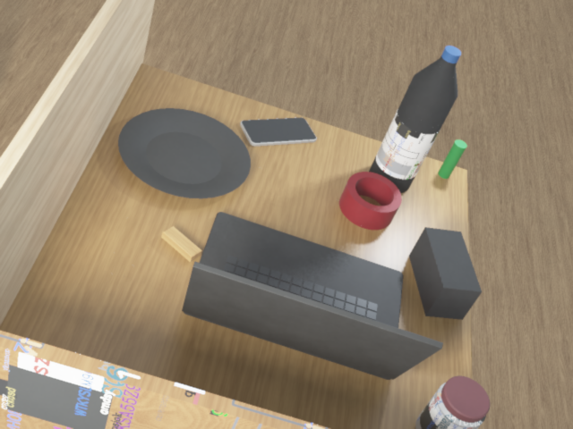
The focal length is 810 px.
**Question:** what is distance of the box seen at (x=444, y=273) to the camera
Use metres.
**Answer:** 1.36 metres

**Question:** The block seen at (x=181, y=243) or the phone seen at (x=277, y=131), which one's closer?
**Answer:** the block

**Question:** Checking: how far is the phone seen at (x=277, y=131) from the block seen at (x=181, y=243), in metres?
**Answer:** 0.39 metres

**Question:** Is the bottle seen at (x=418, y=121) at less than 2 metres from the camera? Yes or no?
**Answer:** yes

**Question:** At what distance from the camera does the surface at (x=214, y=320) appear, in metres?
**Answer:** 1.24 metres

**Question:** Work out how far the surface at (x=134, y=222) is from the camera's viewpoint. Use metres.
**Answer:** 1.36 metres

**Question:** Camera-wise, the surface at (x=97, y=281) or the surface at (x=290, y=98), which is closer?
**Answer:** the surface at (x=97, y=281)

